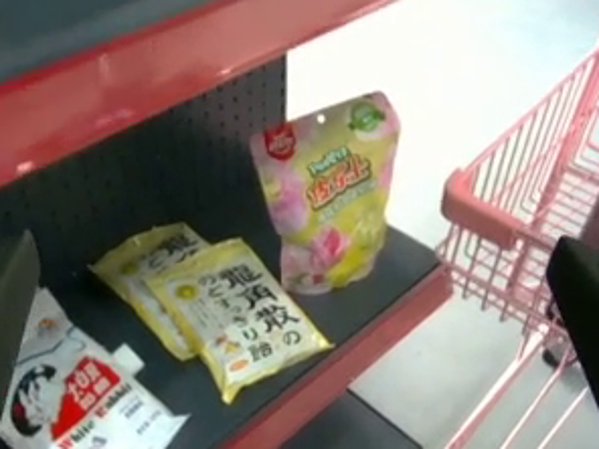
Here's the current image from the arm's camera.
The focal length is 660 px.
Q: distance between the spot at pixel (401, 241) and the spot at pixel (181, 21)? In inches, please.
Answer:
20.7 in.
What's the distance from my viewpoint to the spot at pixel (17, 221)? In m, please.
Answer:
0.663 m.
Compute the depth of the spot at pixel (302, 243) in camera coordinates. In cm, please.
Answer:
70.3 cm.
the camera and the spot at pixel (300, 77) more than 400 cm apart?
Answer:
Nope.
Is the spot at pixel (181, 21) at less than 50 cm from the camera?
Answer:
Yep.
